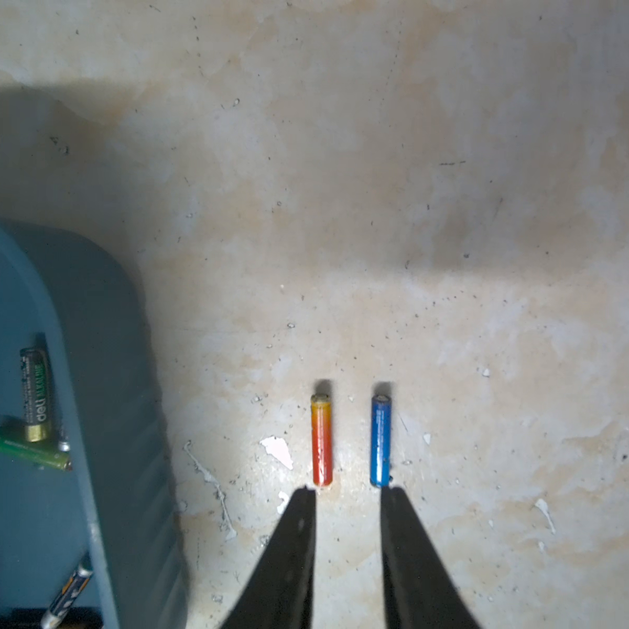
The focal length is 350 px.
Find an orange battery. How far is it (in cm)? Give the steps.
Position in the image: (323, 441)
Edges: (321, 397), (323, 486)
Apparent size = √((323 - 321)² + (486 - 397)²) = 89 px
Real size ≈ 4.3 cm
Distance from the camera = focal length · real size / apparent size = 350 · 4.3 / 89 = 16.9 cm
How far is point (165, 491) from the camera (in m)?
0.175
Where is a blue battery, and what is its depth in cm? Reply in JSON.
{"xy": [381, 441], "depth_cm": 17.3}
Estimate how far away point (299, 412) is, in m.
0.182
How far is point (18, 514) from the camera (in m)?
0.189
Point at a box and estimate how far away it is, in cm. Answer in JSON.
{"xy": [113, 380], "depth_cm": 13.9}
